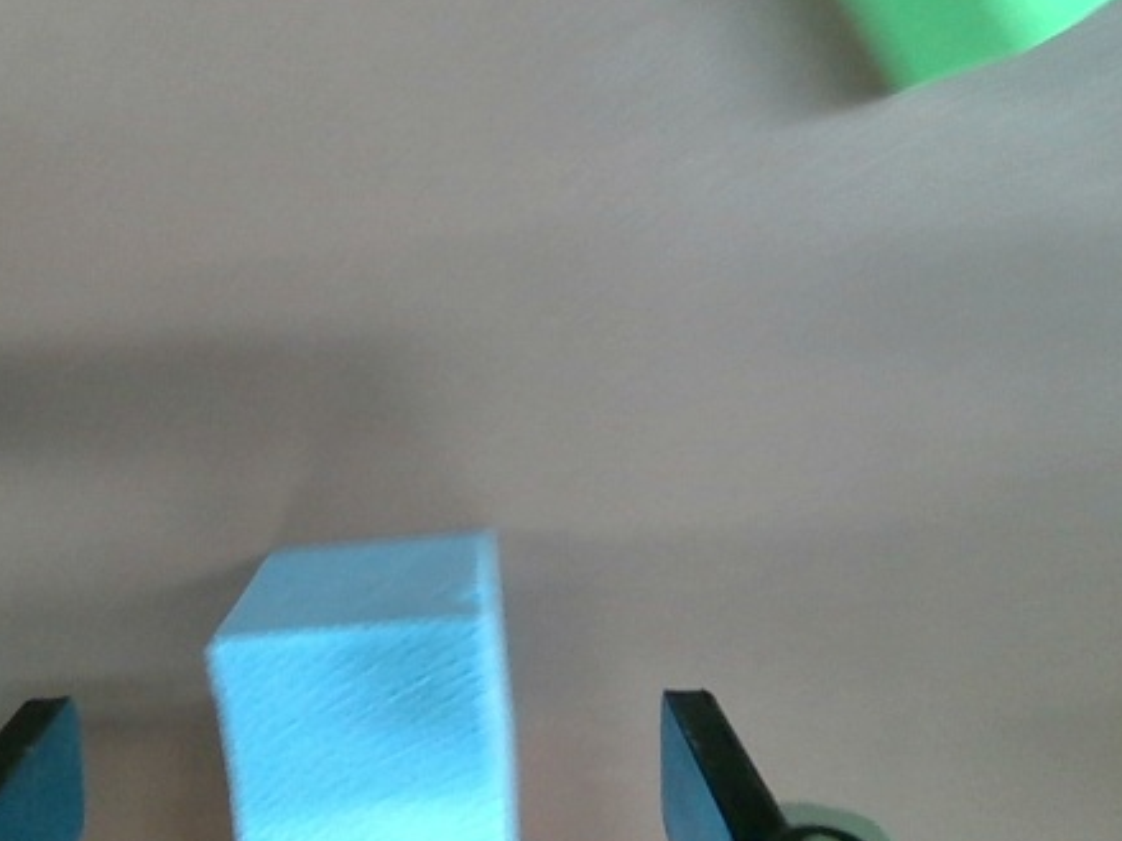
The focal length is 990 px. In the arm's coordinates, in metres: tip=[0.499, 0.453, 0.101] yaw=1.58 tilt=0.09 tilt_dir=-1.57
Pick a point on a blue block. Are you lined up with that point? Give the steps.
Blue block: at (371, 745)
Spot straight below the gripper: (402, 612)
Offset right in the image ≈ -0.006 m
Offset up in the image ≈ -0.028 m
Image right, in the arm's axes = (cos(yaw), sin(yaw)) = (cos(1.58), sin(1.58)) = (-0.009, 1.000)
Image up, in the arm's axes = (-sin(yaw), cos(yaw)) = (-1.000, -0.009)
Move = offset right * image right + offset up * image up = -0.006 * (-0.009, 1.000) + (-0.028) * (-1.000, -0.009) = (0.028, -0.006) m
Goal = tip + move = (0.499, 0.453) + (0.028, -0.006) = (0.527, 0.447) m
Length of the move = sqrt(0.028^2 + (-0.006)^2) = 0.029 m
Lined up (within 0.02 m)? 0.029 >= 0.02, so no
